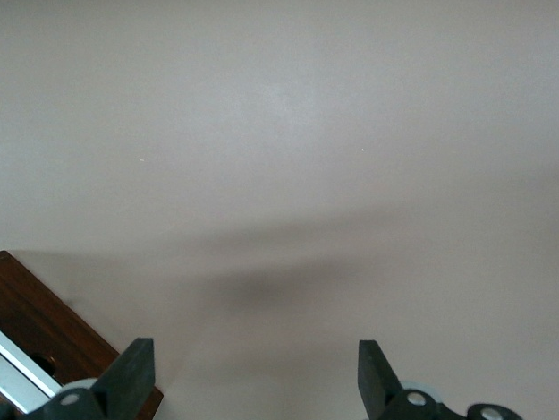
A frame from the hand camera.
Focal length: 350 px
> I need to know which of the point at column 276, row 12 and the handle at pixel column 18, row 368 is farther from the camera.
My answer is the point at column 276, row 12.
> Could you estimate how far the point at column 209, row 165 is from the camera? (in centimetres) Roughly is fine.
Around 53 centimetres.
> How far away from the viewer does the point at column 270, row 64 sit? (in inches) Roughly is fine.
Around 20 inches.
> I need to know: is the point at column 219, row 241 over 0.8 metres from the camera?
no
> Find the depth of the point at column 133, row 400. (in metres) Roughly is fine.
I'd say 0.13 metres.
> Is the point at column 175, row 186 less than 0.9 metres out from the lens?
yes
